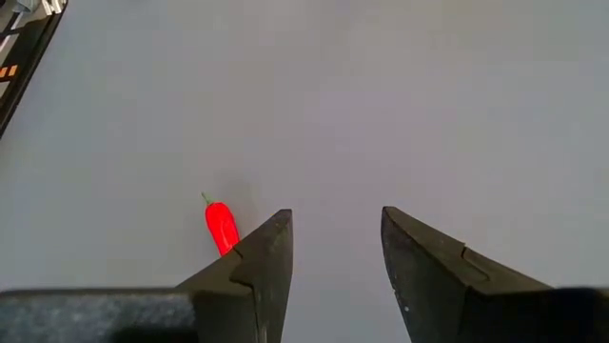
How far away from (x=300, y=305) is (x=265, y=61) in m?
0.201

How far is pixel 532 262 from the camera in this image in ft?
0.551

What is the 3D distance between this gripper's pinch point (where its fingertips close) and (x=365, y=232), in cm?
8.8

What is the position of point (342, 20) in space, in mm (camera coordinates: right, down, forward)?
(34, -136, 280)

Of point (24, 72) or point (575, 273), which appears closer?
point (575, 273)

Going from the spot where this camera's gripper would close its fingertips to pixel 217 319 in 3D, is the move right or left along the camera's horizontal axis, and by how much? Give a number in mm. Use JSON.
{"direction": "left", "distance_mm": 22}

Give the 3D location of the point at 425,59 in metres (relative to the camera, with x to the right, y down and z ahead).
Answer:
(0.096, -0.088, 0.243)

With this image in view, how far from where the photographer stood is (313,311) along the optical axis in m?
0.176

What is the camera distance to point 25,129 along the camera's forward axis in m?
0.289

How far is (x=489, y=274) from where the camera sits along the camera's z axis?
0.062 m

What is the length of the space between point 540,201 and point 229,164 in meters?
0.203

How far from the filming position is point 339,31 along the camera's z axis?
274 millimetres

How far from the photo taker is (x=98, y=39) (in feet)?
1.098

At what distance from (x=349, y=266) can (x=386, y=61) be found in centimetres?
16.4

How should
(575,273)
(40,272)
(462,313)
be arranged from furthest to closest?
(40,272) > (575,273) > (462,313)

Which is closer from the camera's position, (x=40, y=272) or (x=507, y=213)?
(x=507, y=213)

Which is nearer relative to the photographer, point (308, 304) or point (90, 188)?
point (308, 304)

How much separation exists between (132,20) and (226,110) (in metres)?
0.193

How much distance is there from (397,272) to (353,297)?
3.74 inches

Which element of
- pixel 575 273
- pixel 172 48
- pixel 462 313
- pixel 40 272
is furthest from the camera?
pixel 172 48

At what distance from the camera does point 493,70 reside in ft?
0.747

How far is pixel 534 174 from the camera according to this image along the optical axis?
0.619 ft

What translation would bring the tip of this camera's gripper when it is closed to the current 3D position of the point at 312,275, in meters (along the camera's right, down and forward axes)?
(-0.006, 0.044, 0.075)

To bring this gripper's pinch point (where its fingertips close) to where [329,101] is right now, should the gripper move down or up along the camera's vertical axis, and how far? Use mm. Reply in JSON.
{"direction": "up", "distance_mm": 72}

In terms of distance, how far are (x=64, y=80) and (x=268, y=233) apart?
0.347 metres

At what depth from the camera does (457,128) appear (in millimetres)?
211

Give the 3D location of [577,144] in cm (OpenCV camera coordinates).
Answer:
(17.2, -1.6, 19.3)
